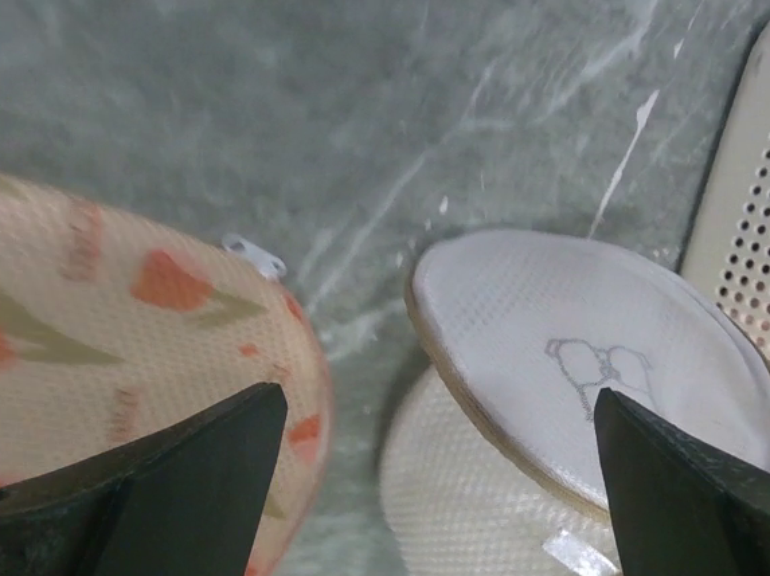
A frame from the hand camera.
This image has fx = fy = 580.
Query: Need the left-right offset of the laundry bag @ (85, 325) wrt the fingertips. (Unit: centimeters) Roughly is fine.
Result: left by 9 cm
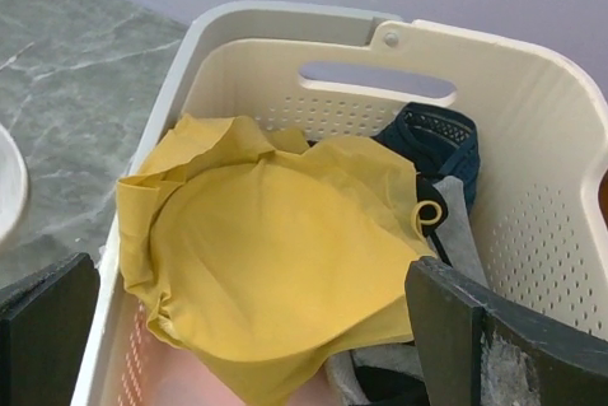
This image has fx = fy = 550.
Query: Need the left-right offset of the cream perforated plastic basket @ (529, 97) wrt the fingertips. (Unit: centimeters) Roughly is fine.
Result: right by 18 cm
